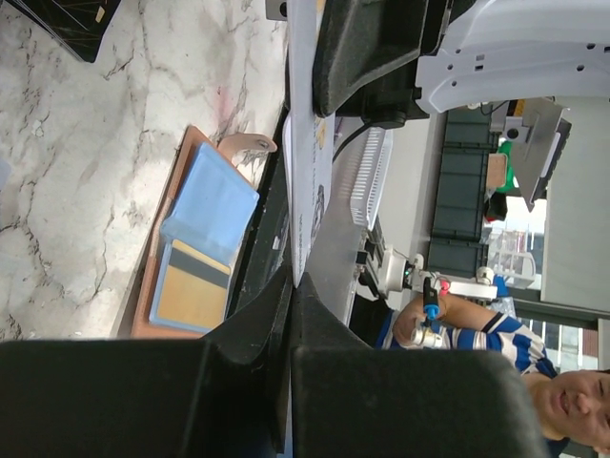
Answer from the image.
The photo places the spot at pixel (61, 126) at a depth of 184 mm.
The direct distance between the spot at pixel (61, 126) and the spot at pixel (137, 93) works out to 56 mm.
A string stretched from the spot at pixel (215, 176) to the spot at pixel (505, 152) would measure 2554 mm.
